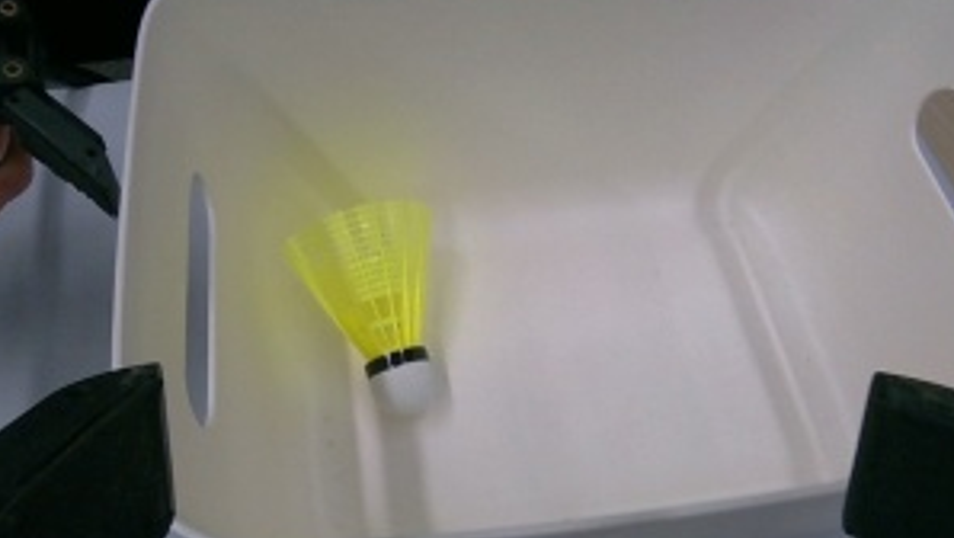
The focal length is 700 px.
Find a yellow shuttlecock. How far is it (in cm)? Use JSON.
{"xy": [376, 280], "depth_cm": 27.5}
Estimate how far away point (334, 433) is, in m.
0.286
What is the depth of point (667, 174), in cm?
32.5
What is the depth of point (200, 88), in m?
0.216
